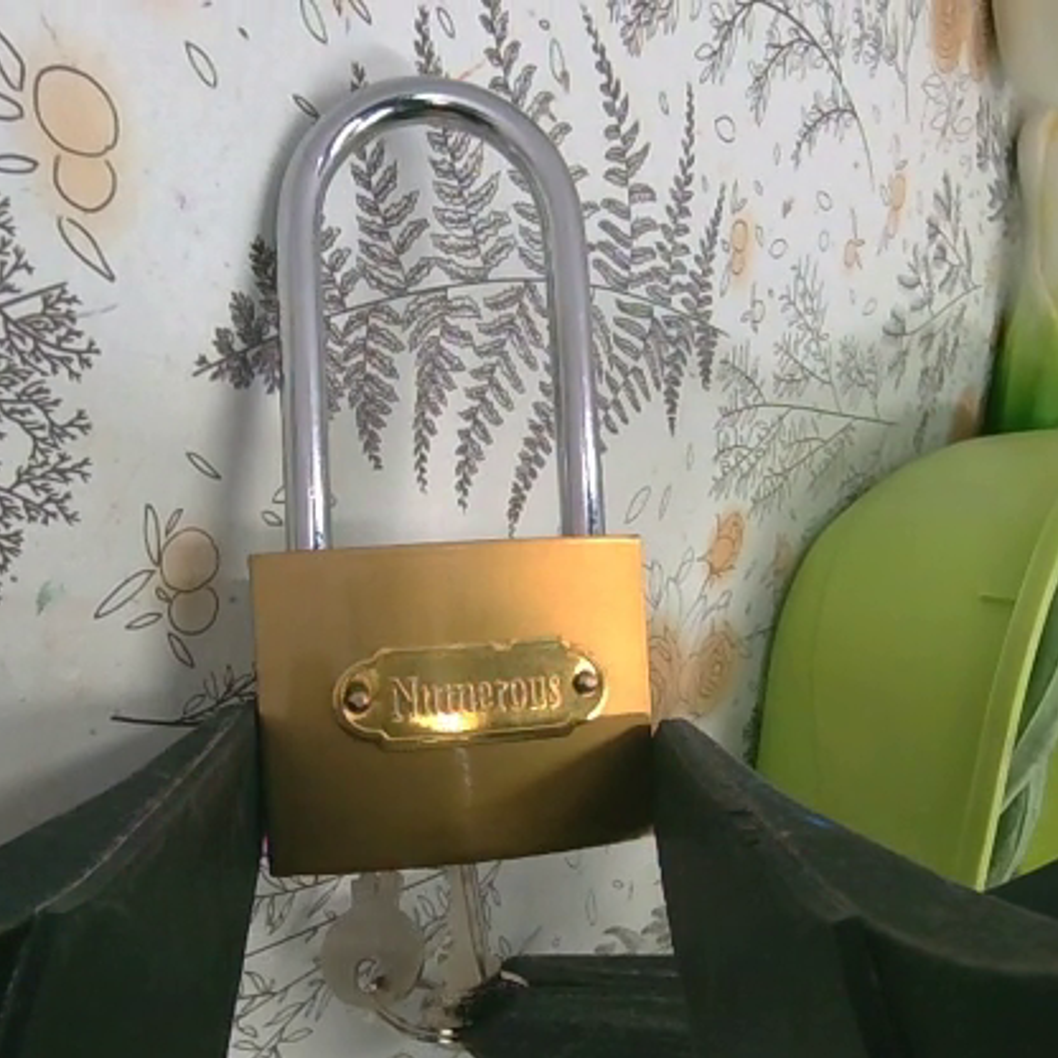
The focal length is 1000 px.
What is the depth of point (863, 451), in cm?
36.0
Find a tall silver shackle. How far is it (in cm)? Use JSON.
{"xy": [413, 100], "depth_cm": 14.6}
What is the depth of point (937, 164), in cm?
35.6
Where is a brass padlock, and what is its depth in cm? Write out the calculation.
Pixel: (456, 693)
Edge pixels: (417, 78), (463, 863)
Size in pixels = sqrt((463 - 417)^2 + (863 - 78)^2) = 786 px
Physical size: about 11.5 cm
Depth = focal length * physical size / size in pixels = 1000 * 11.5 / 786 = 14.6 cm
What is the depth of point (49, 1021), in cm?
7.4
